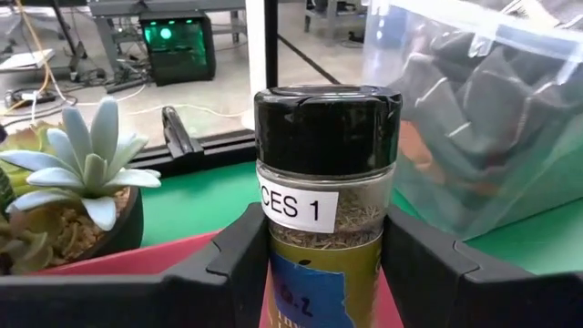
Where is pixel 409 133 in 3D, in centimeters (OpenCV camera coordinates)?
(8.6, -2.5, 22.1)

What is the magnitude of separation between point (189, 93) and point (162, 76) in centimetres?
23.6

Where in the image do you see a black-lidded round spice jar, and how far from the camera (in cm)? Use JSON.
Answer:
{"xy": [326, 173], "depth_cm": 7.4}

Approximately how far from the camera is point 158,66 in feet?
7.258

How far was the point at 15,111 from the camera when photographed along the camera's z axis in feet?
6.440

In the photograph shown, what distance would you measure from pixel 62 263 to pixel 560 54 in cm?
21.9

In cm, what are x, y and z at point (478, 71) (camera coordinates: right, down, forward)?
(9.6, -5.0, 15.3)

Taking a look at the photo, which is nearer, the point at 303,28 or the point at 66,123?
the point at 66,123

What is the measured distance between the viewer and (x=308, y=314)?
87mm

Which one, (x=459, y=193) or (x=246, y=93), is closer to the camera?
(x=459, y=193)

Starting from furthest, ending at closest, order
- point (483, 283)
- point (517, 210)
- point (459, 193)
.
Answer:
point (517, 210)
point (459, 193)
point (483, 283)

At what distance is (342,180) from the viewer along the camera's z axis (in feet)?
0.244

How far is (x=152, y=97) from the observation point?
225.2 centimetres

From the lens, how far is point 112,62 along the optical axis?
7.467 ft

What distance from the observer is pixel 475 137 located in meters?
0.168

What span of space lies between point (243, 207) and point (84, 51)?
2.979m

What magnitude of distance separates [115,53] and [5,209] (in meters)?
2.651

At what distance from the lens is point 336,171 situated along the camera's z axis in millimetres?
74
